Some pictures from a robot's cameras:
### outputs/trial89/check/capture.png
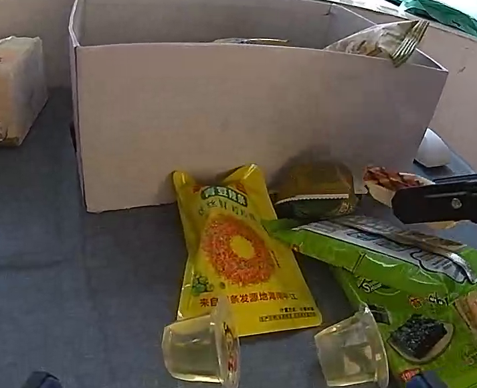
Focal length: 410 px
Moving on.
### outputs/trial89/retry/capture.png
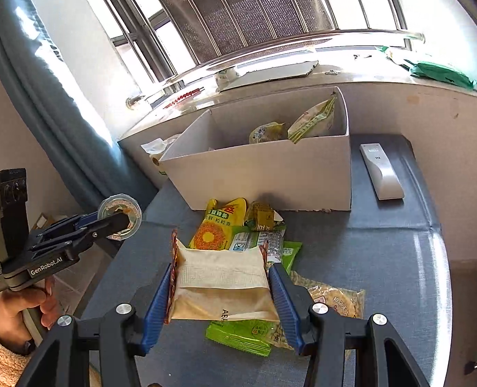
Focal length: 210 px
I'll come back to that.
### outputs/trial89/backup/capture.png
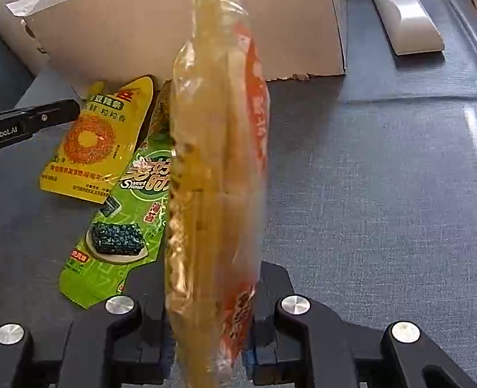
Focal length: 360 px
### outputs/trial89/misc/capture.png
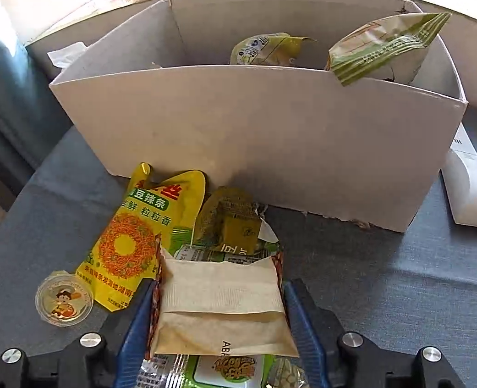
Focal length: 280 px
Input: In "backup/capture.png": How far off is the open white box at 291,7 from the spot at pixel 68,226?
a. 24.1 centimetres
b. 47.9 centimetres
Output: a. 24.1 centimetres
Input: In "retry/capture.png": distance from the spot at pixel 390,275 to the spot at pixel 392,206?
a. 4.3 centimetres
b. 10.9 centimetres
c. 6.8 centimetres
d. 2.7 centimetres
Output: b. 10.9 centimetres
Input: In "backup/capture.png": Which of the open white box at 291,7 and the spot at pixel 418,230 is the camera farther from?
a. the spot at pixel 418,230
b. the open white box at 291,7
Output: b. the open white box at 291,7
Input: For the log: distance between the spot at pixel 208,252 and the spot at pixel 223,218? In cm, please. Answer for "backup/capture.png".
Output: 0.7 centimetres.
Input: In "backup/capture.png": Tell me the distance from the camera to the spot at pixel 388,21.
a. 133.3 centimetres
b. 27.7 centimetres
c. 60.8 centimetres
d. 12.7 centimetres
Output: b. 27.7 centimetres
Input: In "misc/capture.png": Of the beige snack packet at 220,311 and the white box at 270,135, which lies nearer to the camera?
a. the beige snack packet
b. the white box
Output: a. the beige snack packet
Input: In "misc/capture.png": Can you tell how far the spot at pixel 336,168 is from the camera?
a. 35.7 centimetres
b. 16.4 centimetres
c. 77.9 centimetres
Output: b. 16.4 centimetres
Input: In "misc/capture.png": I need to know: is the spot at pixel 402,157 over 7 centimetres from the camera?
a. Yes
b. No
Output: a. Yes
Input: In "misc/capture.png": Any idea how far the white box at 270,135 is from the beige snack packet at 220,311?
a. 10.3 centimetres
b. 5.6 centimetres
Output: a. 10.3 centimetres
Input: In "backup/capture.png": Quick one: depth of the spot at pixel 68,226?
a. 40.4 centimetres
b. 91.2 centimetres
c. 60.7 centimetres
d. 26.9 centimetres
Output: d. 26.9 centimetres
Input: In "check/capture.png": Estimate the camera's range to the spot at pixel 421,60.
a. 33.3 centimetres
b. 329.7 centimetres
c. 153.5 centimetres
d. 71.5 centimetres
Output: a. 33.3 centimetres
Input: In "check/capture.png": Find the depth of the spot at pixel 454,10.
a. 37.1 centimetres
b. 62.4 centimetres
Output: b. 62.4 centimetres
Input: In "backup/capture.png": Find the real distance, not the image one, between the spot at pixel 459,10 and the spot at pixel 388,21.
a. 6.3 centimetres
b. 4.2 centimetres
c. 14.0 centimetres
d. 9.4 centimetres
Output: d. 9.4 centimetres
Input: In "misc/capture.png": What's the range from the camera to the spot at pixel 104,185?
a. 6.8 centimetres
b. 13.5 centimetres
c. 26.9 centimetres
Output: c. 26.9 centimetres
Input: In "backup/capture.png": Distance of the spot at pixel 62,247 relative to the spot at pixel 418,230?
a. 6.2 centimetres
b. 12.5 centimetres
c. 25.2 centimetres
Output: c. 25.2 centimetres
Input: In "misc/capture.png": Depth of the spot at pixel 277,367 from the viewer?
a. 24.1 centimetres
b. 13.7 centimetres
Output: b. 13.7 centimetres
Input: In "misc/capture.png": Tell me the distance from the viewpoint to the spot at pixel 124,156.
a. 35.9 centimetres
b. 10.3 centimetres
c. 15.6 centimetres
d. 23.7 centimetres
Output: d. 23.7 centimetres
